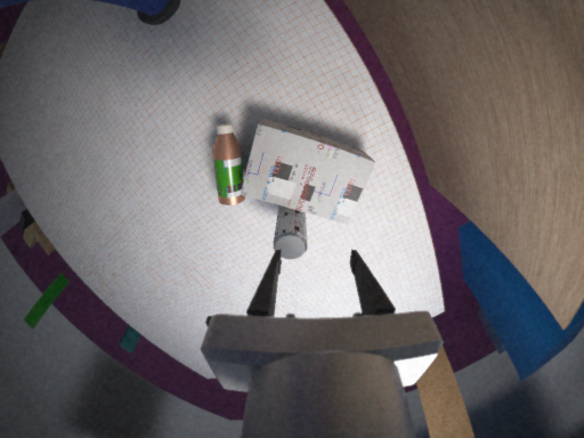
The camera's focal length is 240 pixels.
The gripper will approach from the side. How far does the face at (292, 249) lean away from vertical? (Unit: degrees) 90 deg.
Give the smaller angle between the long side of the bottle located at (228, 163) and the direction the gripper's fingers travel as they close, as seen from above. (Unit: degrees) 89 deg.
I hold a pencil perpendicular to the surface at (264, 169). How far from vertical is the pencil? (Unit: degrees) 0 deg.
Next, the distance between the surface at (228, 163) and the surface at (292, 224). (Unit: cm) 14.7 cm.
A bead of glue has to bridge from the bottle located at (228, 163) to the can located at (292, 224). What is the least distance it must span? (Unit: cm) 6.6 cm.
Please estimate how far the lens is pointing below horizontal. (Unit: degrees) 60 deg.
